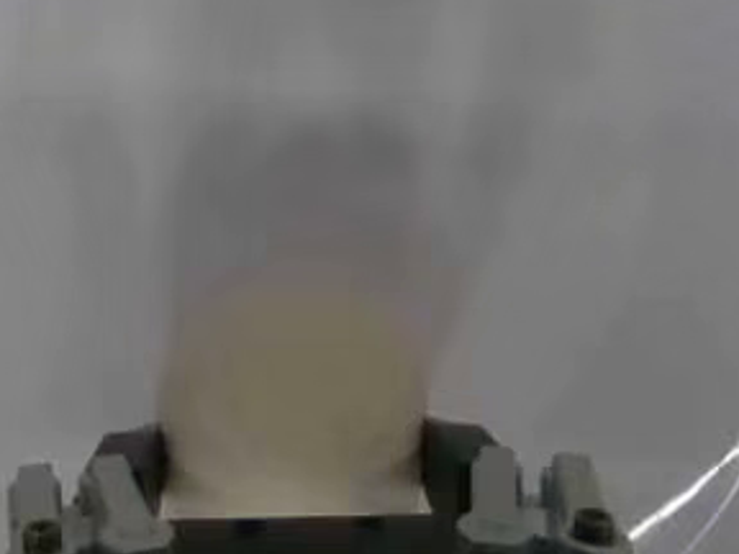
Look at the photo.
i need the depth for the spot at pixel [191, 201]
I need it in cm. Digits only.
23.3
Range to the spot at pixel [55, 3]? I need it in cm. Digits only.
21.8
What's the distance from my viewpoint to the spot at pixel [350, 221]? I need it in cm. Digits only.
24.4
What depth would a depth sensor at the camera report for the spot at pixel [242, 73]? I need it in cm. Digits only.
23.3
